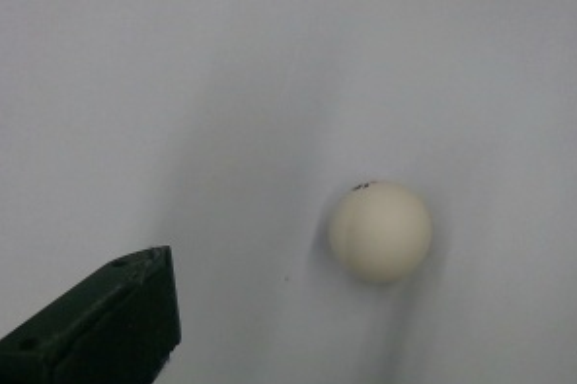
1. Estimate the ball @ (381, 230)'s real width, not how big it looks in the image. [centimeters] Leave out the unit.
4.0
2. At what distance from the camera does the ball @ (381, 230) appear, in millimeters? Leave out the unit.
154
